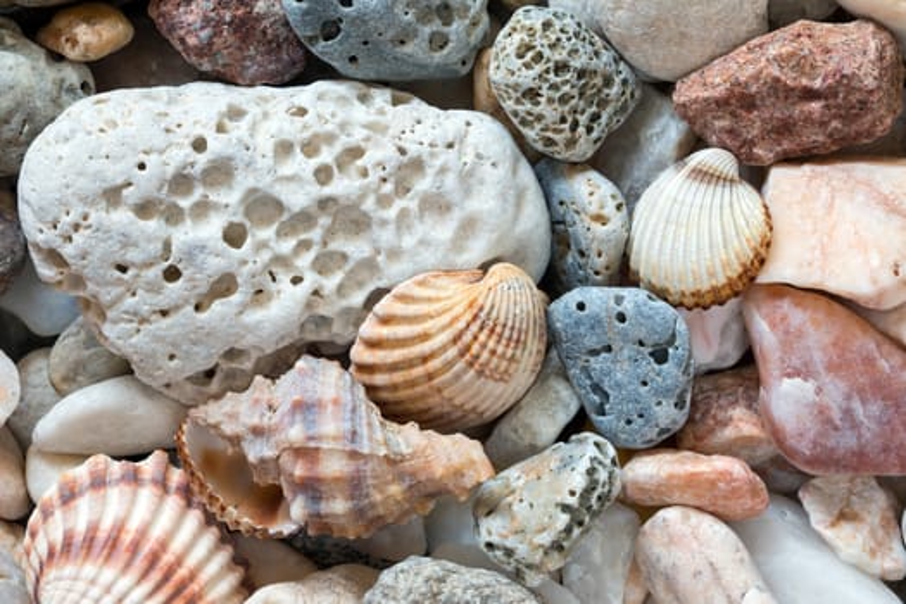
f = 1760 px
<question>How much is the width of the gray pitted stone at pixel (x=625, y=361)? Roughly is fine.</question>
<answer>about 20 millimetres</answer>
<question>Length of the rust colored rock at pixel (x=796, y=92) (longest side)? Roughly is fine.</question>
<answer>about 35 millimetres</answer>
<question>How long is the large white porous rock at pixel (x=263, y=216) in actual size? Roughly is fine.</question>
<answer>about 81 millimetres</answer>
